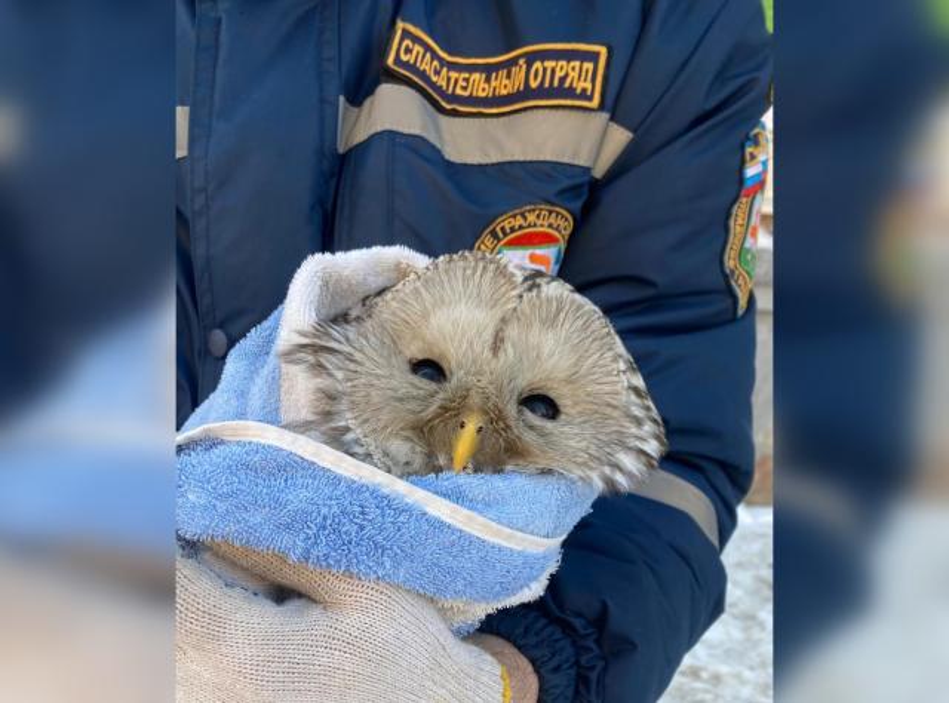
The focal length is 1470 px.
**Question:** Find the distance between the emblem patch at pixel (501,73) and the camera. Answer in inches. A rough figure will do.
**Answer:** 32

**Question:** Okay, and how long is the emblem patch at pixel (501,73) in inches? A rough figure will do.
**Answer:** 5

**Question:** Please estimate the real-world length of the reflective silver stripe at pixel (485,131), taking its longest visible dimension. Answer in inches. A rough figure will do.
**Answer:** 6

**Question:** please estimate depth for the reflective silver stripe at pixel (485,131)
Answer in inches. A rough figure will do.
**Answer:** 32

